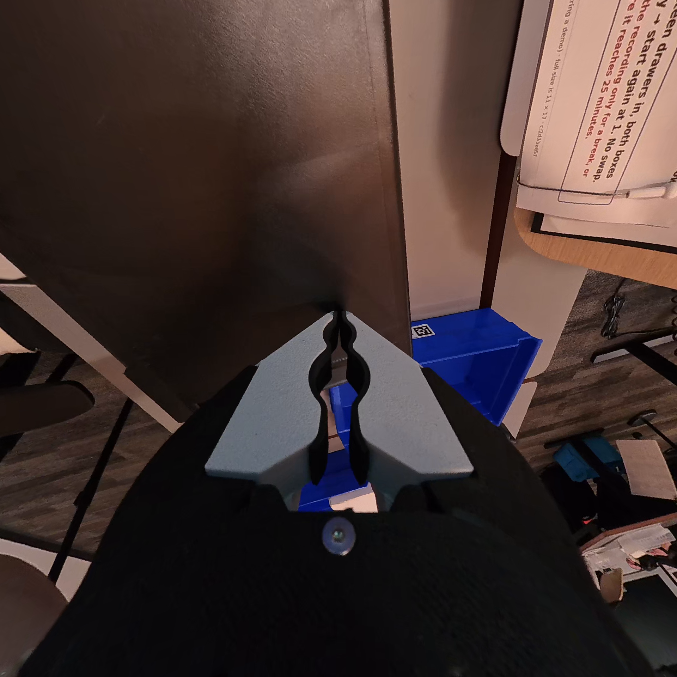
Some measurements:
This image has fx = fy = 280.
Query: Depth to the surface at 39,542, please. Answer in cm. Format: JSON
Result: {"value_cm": 219.5}
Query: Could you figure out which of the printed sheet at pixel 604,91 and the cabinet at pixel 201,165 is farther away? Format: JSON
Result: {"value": "printed sheet"}
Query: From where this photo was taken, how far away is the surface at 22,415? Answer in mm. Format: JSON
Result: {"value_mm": 464}
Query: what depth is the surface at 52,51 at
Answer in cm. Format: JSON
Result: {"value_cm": 7.8}
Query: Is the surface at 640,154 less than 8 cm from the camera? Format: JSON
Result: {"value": false}
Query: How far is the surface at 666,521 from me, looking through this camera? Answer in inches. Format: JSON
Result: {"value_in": 82.3}
